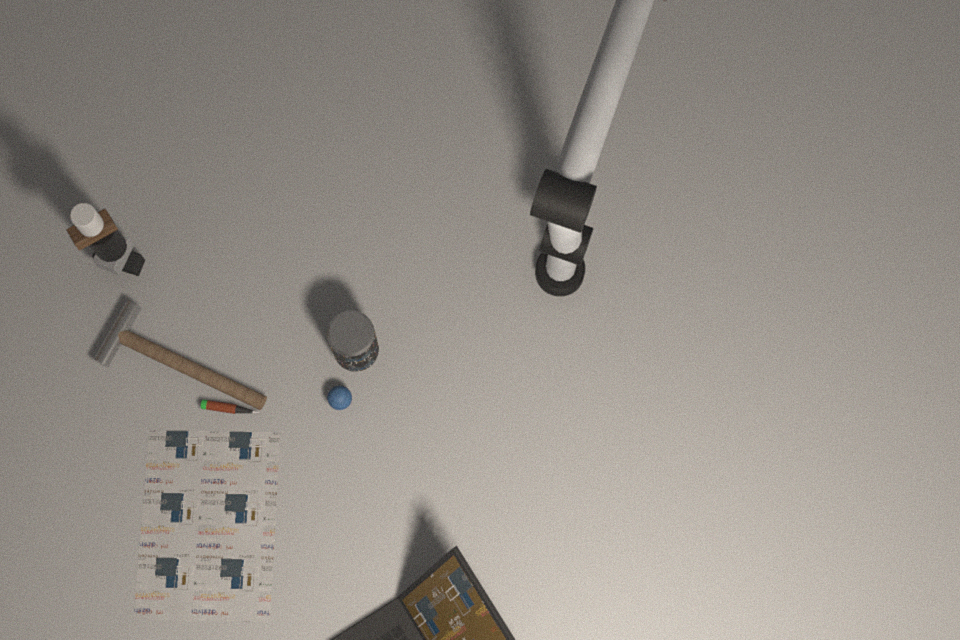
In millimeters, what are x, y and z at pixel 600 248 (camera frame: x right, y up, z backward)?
(200, 119, -2273)

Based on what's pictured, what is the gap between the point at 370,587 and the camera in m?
2.122

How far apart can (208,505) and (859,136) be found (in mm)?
1245

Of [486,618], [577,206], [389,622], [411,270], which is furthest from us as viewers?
[411,270]

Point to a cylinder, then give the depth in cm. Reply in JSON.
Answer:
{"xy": [86, 219], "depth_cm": 204.4}

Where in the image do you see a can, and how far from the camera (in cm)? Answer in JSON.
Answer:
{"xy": [353, 340], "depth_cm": 211.5}

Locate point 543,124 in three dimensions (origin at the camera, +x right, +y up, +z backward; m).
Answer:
(0.108, 0.333, -2.333)

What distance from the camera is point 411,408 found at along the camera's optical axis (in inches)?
86.57

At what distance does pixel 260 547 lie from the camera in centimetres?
213.8

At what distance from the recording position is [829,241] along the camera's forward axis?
2278 mm

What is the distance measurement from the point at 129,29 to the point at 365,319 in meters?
0.710

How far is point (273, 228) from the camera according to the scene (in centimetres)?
228.0

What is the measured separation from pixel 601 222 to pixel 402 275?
0.344 metres

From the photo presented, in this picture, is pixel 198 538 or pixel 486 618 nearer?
pixel 486 618

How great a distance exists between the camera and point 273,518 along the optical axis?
7.054 ft

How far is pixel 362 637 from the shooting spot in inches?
82.29

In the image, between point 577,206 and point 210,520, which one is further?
point 210,520

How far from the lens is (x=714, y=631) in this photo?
2106 mm

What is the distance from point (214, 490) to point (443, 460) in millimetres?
365
